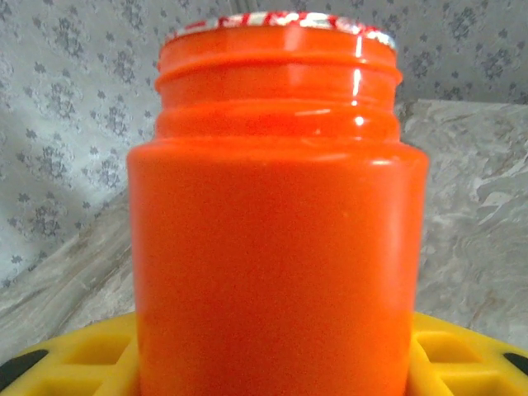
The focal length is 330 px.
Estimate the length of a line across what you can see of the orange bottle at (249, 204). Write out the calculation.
Physical size ≈ 5.0 cm
Edge pixels: (130, 204), (422, 204)
Size in the image = 422 - 130 = 292 px
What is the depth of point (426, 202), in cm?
37.9
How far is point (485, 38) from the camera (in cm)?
51.7
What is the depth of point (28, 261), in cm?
45.7
